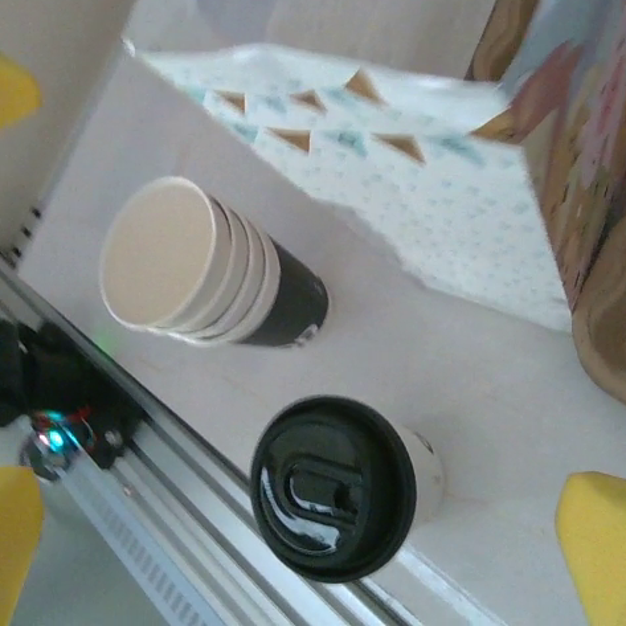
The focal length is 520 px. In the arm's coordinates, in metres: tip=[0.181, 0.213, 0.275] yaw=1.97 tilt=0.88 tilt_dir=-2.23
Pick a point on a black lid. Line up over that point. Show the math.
Black lid: pixel (334, 487)
Where the gripper would land: (519, 467)
Error right in the image ~ -0.063 m
Error up in the image ~ -0.008 m
Image right, in the arm's axes = (cos(yaw), sin(yaw)) = (cos(1.97), sin(1.97)) = (-0.389, 0.921)
Image up, in the arm's axes = (-sin(yaw), cos(yaw)) = (-0.921, -0.389)
Move = error right * image right + error up * image up = -0.063 * (-0.389, 0.921) + (-0.008) * (-0.921, -0.389) = (0.032, -0.055) m
Target = tip + move = (0.181, 0.213) + (0.032, -0.055) = (0.213, 0.158) m
Distance to move = sqrt(0.032**2 + (-0.055)**2) = 0.064 m
Lined up before the move (within 0.02 m)? 0.064 >= 0.02, so no
